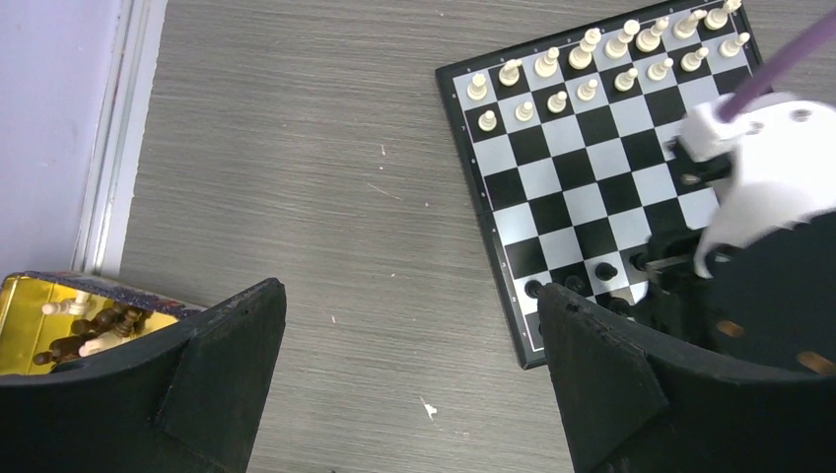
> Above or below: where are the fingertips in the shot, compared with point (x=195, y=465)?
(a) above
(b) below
a
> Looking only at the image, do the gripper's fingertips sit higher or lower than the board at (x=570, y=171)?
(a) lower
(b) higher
a
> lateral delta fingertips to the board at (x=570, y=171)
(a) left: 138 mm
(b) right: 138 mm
b
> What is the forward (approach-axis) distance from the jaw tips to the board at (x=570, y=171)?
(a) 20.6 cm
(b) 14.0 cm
a
